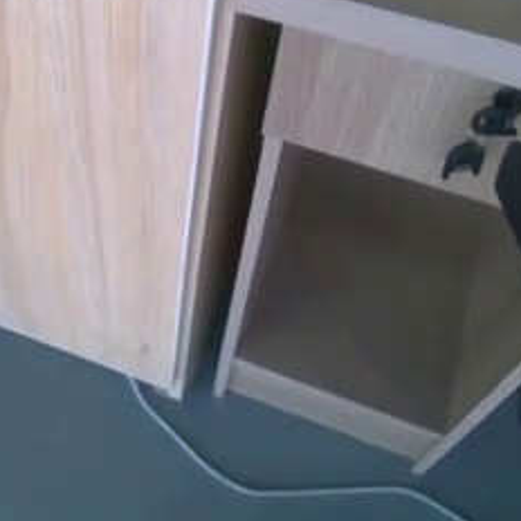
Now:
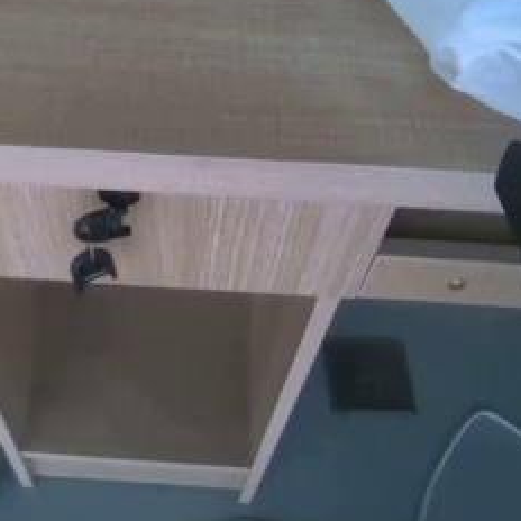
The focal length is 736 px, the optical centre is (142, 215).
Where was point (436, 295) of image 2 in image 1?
out of view
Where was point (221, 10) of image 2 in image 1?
out of view
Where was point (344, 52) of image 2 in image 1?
out of view
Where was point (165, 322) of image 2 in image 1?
[385, 285]
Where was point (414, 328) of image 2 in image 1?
out of view
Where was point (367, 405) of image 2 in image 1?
out of view
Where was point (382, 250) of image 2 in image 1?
out of view
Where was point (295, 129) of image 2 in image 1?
out of view
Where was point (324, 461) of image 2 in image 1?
[503, 461]
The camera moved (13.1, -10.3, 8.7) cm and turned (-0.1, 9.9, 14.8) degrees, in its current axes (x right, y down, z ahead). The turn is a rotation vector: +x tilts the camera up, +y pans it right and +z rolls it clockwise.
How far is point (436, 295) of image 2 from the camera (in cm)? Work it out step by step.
Same point in image 1: out of view, so can't triangulate
Depth by eye ≈ 45.0 cm
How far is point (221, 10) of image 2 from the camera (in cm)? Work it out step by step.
Same point in image 1: out of view, so can't triangulate
Depth by eye ≈ 38.9 cm
